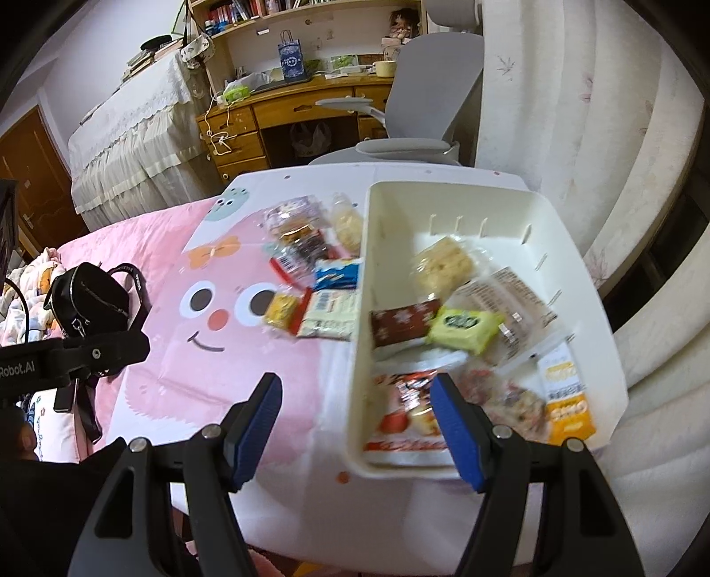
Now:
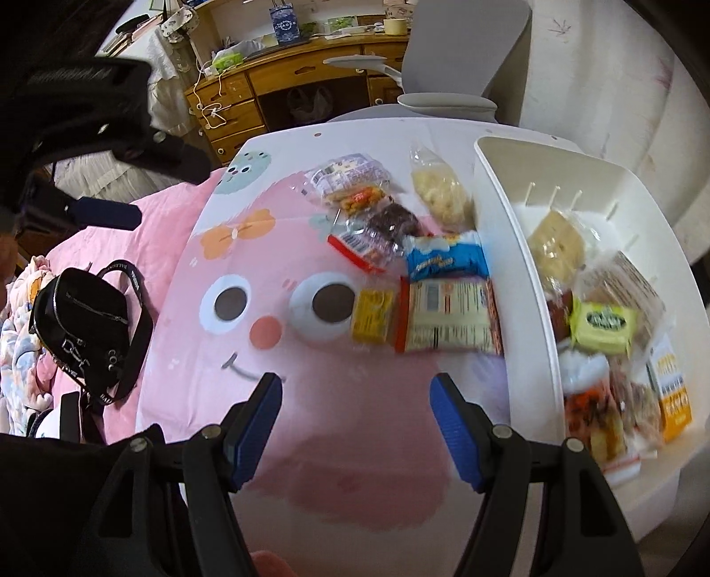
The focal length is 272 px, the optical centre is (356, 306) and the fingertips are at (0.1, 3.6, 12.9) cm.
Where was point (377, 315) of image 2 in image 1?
[281, 310]
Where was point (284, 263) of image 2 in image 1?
[239, 275]
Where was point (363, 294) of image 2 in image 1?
[277, 297]
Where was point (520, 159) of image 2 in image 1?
[417, 197]
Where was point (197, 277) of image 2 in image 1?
[183, 281]
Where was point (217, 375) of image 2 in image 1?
[183, 346]
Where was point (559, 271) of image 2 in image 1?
[434, 285]
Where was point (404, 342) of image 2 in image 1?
[298, 329]
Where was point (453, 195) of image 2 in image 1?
[353, 230]
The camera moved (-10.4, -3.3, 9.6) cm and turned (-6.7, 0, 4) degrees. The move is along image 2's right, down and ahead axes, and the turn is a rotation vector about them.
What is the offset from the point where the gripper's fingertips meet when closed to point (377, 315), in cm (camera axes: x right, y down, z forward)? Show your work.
In image 1: (281, 310)
Lens distortion: small
Corrected for the turn = (281, 310) rotated by (6.7, 0, -4) degrees = (280, 283)
Disparity in x = 280 − 377 = -97 px
Pixels from centre = 280 − 356 = -76 px
Depth = (focal length × move right − pixels from centre × move ahead) / disparity = (272 × (-10.4) − (-76) × 9.6) / (-97) = (-2828.8 − (-729.6)) / (-97) = -2099.2 / (-97) = 21.6 cm
Right of the camera = (x − centre x) × depth / focal length = (377 − 356) × 21.6 / 272 = 1.7 cm
Down from the camera = (y − centre y) × depth / focal length = (315 − 306) × 21.6 / 272 = 0.7 cm
Offset = (right, down, depth) − fingertips = (1.7, 0.7, 21.6) − (0.1, 3.6, 12.9) = (1.6, -2.9, 8.7) cm
Between the fingers? no
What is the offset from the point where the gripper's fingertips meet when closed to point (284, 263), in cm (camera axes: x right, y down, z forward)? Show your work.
In image 1: (239, 275)
Lens distortion: too large to triangulate
Depth ≈ 27.6 cm
Right of the camera ≈ -7.6 cm
Down from the camera ≈ -4.4 cm
Offset = (right, down, depth) − fingertips = (-7.6, -4.4, 27.6) − (0.1, 3.6, 12.9) = (-7.7, -8.0, 14.7) cm
Between the fingers? no
